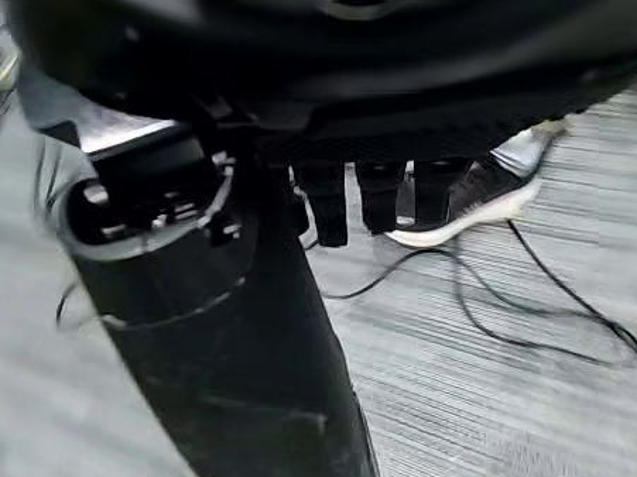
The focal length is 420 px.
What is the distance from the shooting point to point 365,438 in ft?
0.33

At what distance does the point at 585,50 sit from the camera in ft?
0.16

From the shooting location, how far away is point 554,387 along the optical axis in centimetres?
53.0

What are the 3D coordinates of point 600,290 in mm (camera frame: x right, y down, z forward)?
(378, 69, 568)

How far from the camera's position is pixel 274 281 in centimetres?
7.1

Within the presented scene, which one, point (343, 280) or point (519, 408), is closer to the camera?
point (519, 408)

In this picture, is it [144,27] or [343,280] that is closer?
[144,27]

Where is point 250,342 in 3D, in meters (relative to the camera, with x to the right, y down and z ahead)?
(-0.011, 0.017, 0.070)

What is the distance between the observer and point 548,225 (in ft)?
2.06

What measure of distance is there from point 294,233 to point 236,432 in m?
0.04

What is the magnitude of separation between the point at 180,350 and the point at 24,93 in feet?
0.14

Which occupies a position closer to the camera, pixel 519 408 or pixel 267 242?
pixel 267 242

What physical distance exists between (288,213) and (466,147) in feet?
0.10

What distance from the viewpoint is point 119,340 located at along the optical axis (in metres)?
0.07

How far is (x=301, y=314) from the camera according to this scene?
0.252 feet

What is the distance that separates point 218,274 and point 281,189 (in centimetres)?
1.8

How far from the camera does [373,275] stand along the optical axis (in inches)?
26.52

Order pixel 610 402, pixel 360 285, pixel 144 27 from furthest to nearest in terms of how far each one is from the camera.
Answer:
pixel 360 285 → pixel 610 402 → pixel 144 27

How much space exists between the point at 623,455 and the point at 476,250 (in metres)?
0.31

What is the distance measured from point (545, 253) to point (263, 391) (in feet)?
2.07

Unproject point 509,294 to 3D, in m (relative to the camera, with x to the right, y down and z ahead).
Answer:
(0.269, 0.079, 0.601)

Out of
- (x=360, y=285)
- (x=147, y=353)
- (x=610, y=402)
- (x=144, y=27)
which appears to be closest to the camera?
(x=144, y=27)

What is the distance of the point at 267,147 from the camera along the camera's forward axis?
0.06 m
